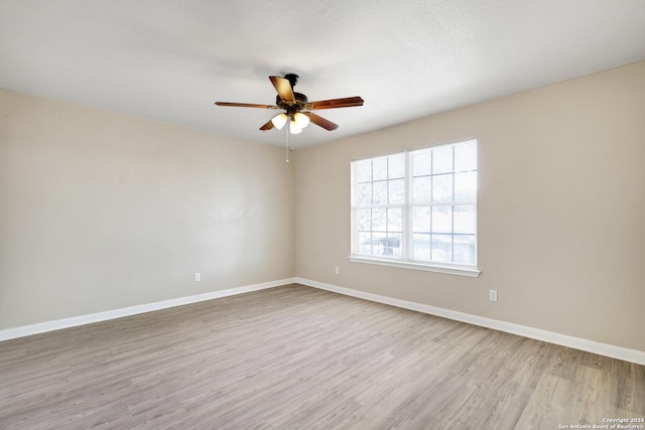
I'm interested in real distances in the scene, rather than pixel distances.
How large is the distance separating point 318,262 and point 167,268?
8.15 feet

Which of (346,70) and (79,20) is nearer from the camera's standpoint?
(79,20)

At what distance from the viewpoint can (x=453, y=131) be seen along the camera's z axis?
3.73m

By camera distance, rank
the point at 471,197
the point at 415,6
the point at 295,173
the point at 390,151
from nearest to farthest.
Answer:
the point at 415,6 → the point at 471,197 → the point at 390,151 → the point at 295,173

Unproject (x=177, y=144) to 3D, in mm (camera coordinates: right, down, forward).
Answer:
(-2171, -1059, 4426)

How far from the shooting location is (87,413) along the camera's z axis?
1.93 meters

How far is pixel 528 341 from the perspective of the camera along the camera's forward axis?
3010 mm

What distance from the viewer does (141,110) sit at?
3.76 metres

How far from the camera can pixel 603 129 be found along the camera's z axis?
2.76 meters

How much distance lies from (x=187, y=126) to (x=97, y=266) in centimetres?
226

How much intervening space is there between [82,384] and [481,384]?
10.1 feet

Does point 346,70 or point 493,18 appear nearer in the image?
point 493,18

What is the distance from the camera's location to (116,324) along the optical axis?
357 cm

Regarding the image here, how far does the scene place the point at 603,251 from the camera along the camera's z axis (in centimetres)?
275

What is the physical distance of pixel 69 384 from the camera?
2.28 m

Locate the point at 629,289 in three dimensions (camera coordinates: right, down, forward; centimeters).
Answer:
(273, 66, 262)

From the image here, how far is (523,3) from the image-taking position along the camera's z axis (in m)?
1.89

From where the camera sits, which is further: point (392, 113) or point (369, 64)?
point (392, 113)

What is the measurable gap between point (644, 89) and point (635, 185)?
843 millimetres

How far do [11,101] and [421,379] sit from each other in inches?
196

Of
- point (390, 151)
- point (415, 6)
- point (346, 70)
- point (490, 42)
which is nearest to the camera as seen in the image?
point (415, 6)

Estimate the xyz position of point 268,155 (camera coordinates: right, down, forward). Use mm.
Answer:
(-1012, -1116, 5531)

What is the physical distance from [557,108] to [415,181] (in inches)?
67.0
